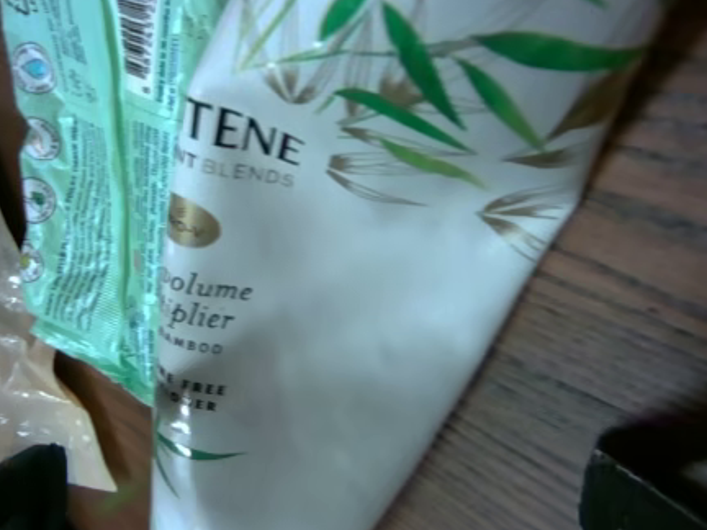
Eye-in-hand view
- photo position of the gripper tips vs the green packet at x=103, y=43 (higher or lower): lower
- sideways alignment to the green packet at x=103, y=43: left by 1.8 in
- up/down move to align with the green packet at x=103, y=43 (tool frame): up by 2.8 in
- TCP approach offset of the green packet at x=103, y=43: 2.0 in
